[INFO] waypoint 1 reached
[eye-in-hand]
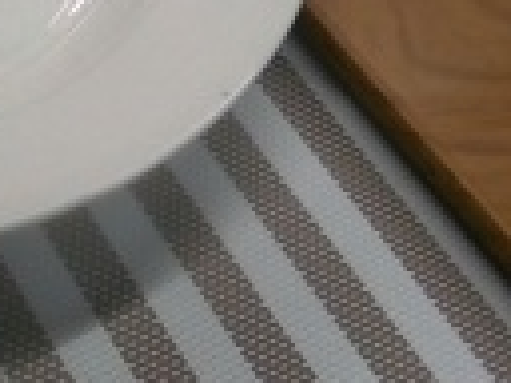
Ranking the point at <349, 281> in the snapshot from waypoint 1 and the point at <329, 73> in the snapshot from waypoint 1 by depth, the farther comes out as the point at <329, 73> in the snapshot from waypoint 1.
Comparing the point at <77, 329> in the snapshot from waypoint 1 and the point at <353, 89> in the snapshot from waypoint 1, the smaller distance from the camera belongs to the point at <77, 329> in the snapshot from waypoint 1.
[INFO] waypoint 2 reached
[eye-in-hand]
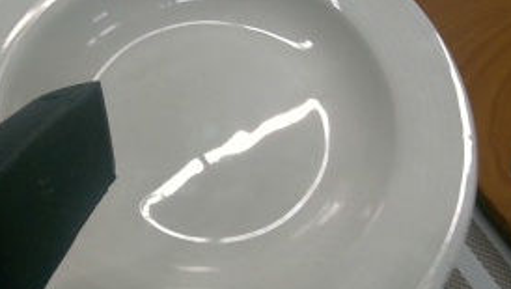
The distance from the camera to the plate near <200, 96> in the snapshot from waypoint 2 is 18.7cm.
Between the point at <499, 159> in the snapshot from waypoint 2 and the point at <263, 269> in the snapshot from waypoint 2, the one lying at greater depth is the point at <499, 159> in the snapshot from waypoint 2.
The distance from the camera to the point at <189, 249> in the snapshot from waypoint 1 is 19.1cm.
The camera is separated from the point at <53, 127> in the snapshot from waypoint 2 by 7.0cm.
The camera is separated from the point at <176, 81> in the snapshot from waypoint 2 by 18.8cm.
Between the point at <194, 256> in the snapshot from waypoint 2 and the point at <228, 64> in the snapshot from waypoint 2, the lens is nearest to the point at <194, 256> in the snapshot from waypoint 2.
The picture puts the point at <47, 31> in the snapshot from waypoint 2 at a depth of 17.2cm.
